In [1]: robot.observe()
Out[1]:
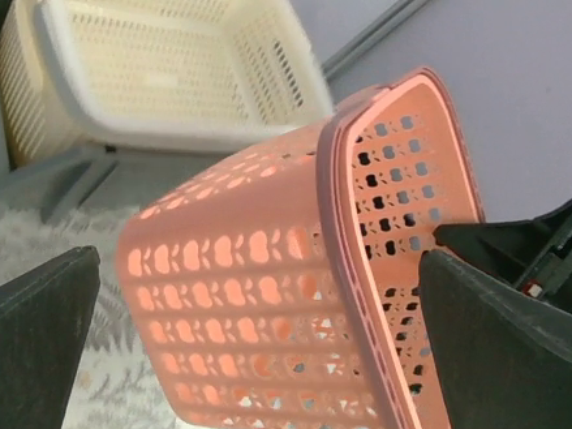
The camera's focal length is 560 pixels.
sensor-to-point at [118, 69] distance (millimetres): 660
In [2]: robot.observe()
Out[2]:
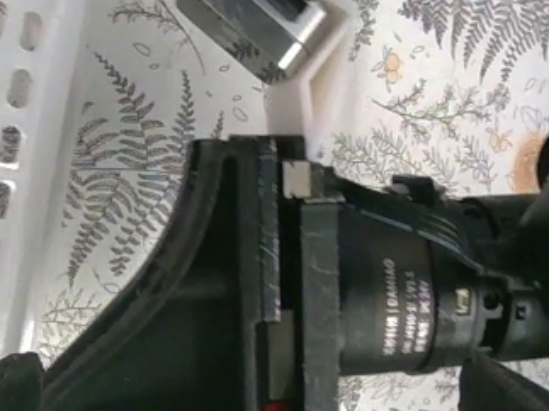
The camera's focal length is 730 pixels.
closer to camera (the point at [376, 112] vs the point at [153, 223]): point at [153, 223]
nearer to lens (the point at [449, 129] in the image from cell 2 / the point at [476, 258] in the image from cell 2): point at [476, 258] in the image from cell 2
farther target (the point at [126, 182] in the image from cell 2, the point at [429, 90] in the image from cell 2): point at [429, 90] in the image from cell 2
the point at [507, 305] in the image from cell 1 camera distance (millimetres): 103
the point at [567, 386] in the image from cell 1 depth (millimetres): 80
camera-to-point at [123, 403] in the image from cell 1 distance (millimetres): 609
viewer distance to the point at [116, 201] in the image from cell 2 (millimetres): 333
